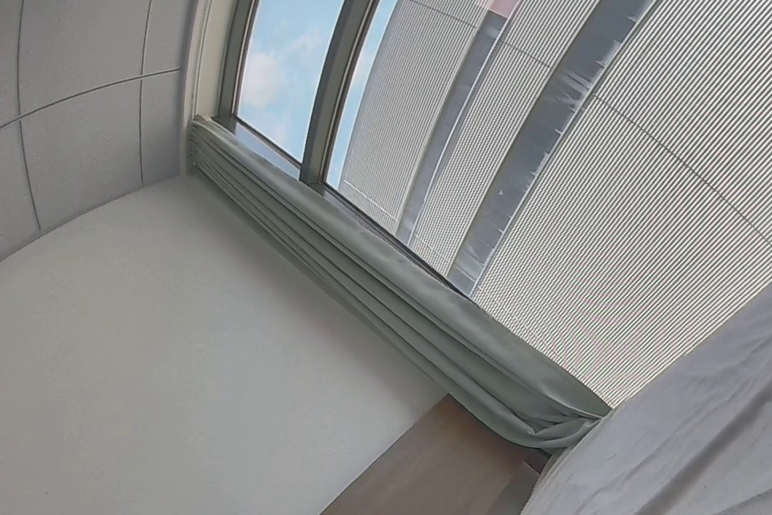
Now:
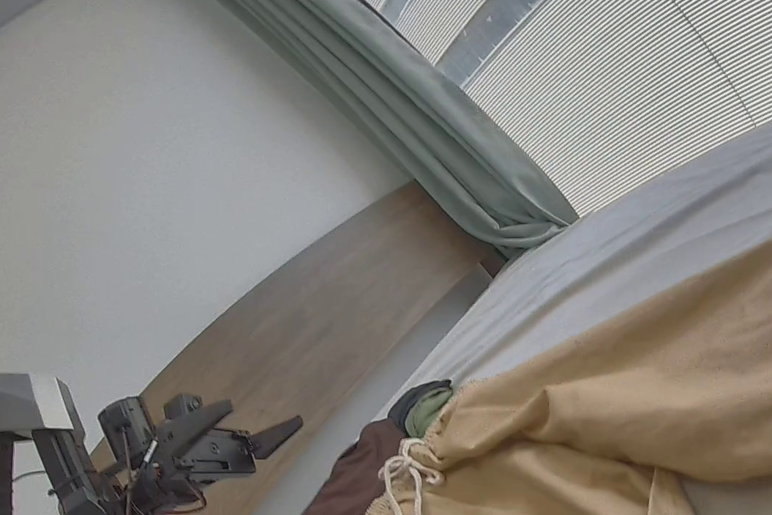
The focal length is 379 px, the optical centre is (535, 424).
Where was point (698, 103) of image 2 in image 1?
[696, 277]
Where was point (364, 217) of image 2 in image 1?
[406, 440]
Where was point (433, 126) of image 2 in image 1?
[457, 345]
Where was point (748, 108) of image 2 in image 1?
[745, 268]
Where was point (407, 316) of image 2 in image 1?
out of view
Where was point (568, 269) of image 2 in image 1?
[600, 505]
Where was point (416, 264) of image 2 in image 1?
[461, 479]
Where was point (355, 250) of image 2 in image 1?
[402, 475]
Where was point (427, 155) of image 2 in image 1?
[457, 373]
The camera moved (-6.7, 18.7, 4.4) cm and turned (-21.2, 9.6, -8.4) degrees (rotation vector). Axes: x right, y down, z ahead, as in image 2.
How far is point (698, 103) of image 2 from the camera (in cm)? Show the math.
Match in image 1: (696, 277)
Lens distortion: too large to triangulate
Depth by eye ≈ 79.0 cm
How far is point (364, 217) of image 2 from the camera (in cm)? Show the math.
Match in image 1: (406, 440)
Lens distortion: too large to triangulate
Depth by eye ≈ 104.4 cm
